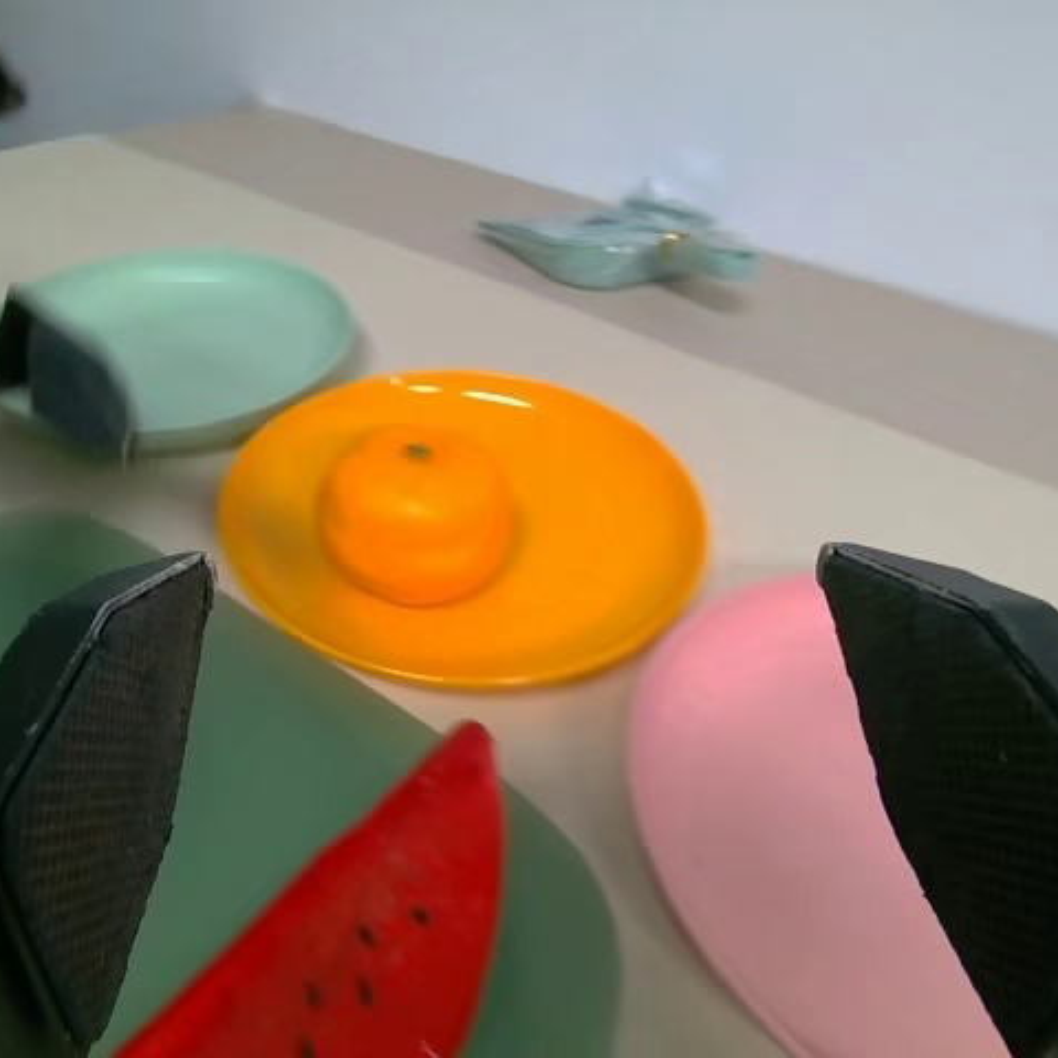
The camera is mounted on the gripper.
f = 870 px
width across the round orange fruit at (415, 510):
7.5 centimeters
